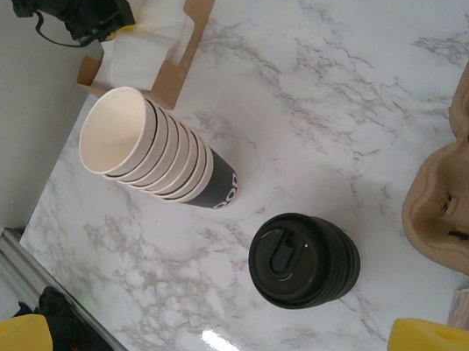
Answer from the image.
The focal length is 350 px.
Q1. distance from fingertips to the brown cup carrier near (463, 189)?
a) 326 mm
b) 514 mm
A1. a

